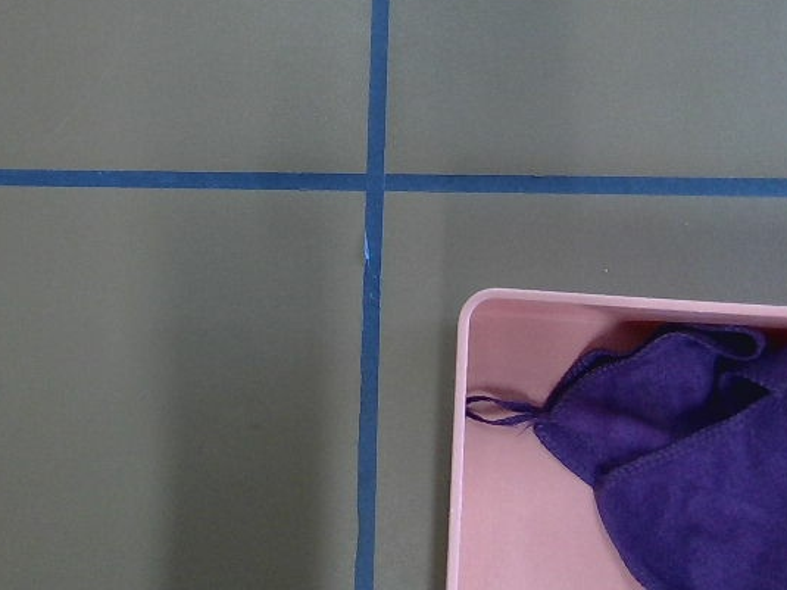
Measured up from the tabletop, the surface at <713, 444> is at 3.3 centimetres.
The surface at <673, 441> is 2.4 centimetres above the tabletop.
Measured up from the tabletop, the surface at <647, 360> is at 2.3 centimetres.
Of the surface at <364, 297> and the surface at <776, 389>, the surface at <776, 389> is higher.
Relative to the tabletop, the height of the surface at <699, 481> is 2.7 centimetres.
